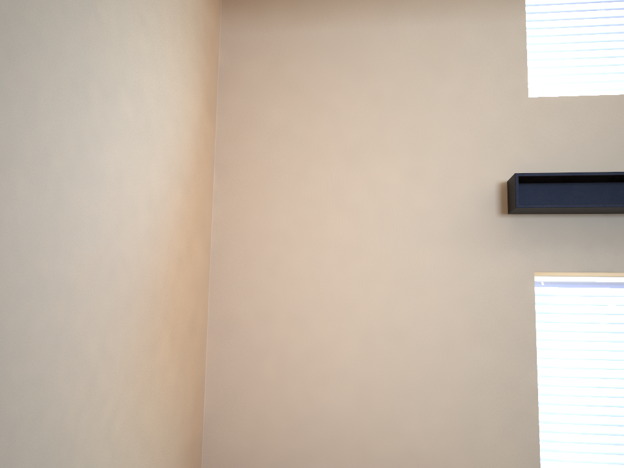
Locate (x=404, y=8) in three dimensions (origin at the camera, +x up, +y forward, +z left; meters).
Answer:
(1.64, 3.70, -0.64)

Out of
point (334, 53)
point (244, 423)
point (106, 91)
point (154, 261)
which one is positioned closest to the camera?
point (106, 91)

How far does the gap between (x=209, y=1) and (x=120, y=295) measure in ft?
7.30

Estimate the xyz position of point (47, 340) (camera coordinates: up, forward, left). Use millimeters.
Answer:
(-316, 1856, 908)

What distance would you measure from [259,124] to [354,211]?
900 millimetres

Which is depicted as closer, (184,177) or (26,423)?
(26,423)

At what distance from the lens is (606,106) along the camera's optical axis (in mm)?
3451

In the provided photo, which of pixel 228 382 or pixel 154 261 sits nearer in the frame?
pixel 154 261

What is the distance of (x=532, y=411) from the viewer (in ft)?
10.7

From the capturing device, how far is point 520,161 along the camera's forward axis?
3.47 meters

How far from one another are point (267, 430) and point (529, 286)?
1.89 meters

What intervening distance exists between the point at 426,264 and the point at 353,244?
49cm

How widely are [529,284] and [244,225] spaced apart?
1.88 m

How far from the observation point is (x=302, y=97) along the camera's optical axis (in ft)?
12.2

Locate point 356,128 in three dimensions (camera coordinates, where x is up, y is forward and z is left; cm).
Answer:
(81, 363, -30)

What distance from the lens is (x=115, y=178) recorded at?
233 cm

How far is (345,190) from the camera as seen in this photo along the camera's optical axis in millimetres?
3588

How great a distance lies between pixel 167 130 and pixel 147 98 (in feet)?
0.90

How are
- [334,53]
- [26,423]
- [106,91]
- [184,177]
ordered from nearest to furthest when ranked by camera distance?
[26,423], [106,91], [184,177], [334,53]

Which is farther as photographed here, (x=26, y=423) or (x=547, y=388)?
(x=547, y=388)

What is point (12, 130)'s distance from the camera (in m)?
1.67

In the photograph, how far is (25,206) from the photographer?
173 centimetres

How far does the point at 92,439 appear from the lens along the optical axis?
2146 millimetres
